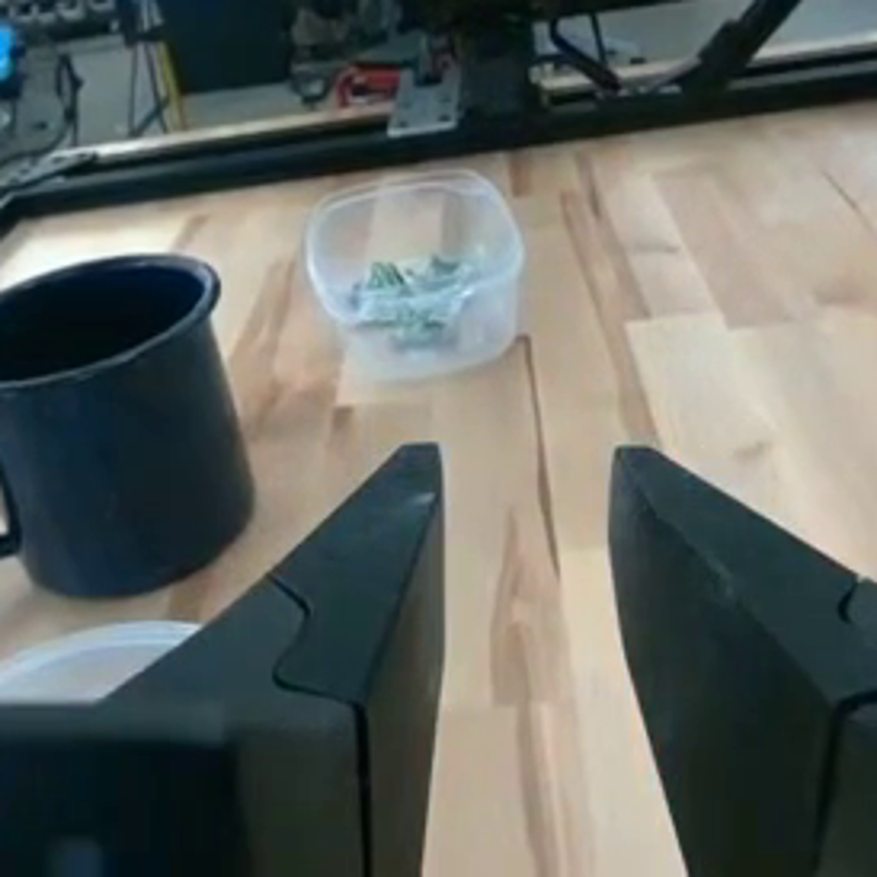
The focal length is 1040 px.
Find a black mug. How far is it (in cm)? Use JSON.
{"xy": [139, 417], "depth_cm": 27.9}
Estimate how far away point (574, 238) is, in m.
0.441
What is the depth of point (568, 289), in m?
0.406
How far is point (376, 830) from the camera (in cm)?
6.5
